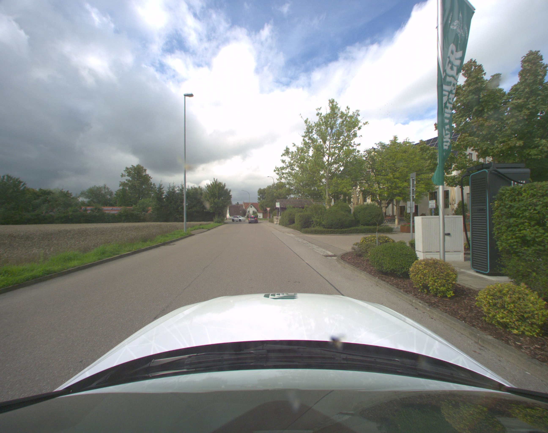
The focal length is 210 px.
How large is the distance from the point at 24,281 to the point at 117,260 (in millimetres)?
3106

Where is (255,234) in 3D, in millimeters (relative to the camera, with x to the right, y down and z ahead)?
(-1912, 1615, 17485)

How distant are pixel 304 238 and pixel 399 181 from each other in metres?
12.8

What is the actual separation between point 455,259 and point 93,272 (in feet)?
34.5

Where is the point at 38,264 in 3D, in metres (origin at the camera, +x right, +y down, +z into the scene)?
(-7.05, 1.44, 6.04)

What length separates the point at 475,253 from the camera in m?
4.55

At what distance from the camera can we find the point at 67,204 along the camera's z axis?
42.5m

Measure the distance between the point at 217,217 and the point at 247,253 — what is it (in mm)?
37595

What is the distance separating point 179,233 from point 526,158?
63.6ft

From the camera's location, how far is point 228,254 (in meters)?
8.34

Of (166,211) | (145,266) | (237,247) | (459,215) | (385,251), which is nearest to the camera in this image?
(385,251)

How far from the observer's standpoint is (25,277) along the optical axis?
498cm

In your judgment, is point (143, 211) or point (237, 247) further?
point (143, 211)

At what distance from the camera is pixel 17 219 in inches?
1455

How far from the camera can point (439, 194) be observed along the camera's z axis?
4.33m

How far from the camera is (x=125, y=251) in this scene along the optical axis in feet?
29.9

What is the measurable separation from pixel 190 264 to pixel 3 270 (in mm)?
4388

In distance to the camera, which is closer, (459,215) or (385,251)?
(385,251)

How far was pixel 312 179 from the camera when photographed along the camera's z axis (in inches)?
1414

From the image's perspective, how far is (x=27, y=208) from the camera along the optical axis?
128ft

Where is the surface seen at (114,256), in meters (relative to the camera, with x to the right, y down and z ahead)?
(-6.56, 1.61, 8.22)

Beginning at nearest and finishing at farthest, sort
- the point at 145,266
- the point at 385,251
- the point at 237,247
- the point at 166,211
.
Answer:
the point at 385,251, the point at 145,266, the point at 237,247, the point at 166,211

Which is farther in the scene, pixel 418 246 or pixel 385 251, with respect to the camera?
pixel 418 246
